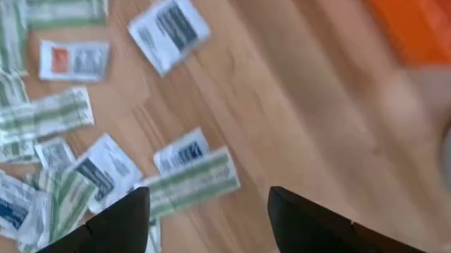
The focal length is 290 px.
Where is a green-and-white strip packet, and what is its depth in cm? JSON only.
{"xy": [205, 179], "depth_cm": 24.9}
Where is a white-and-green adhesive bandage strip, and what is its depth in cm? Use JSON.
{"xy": [59, 9], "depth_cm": 24.7}
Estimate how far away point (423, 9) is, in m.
0.218
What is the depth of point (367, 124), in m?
0.236
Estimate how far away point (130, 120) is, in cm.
25.1
